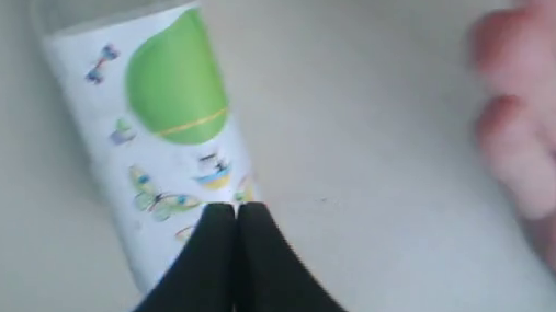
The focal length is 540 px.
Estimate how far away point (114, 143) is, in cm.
19.5
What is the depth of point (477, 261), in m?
0.286
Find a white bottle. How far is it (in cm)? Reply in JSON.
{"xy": [116, 14], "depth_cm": 19.0}
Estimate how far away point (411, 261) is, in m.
0.284
